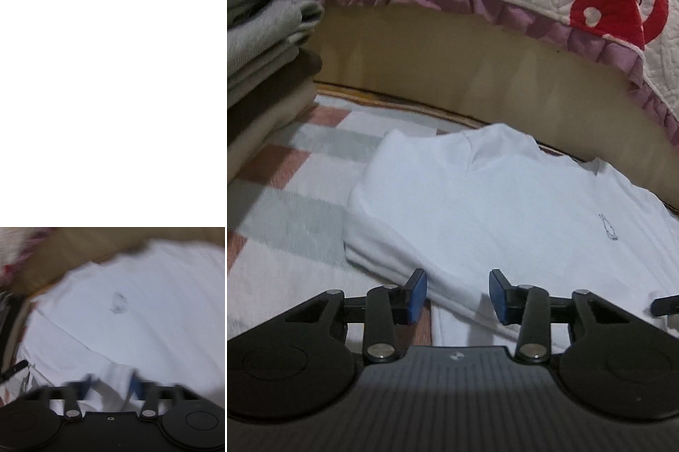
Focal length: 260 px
- point (559, 77) depth (from camera): 0.365 metres.
- the white T-shirt at (487, 215) depth from viewpoint: 0.261 metres.
- deeper of point (576, 265) and point (263, 394): Point (576, 265).
